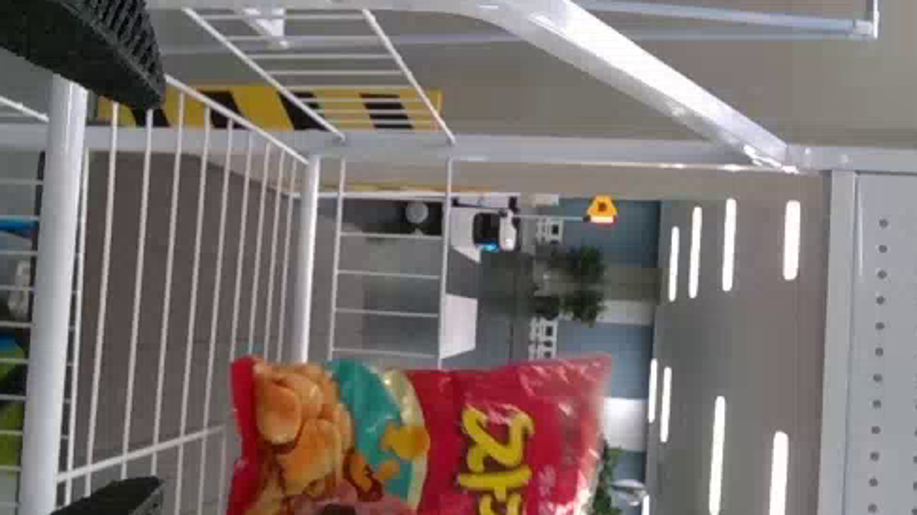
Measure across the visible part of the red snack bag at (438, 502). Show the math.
True span ≈ 19.4 cm
Endpoints: (231, 502), (587, 502)
Apparent span = 587 − 231 = 356 px
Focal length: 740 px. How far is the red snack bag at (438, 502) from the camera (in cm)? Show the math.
Depth = focal length × true span / apparent span = 740 × 19.4 / 356 = 40.3 cm
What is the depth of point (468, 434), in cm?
41.1
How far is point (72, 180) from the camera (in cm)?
26.0
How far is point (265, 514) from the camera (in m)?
0.39
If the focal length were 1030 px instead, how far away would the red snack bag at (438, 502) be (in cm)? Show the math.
Depth = focal length × true span / apparent span = 1030 × 19.4 / 356 = 56.1 cm
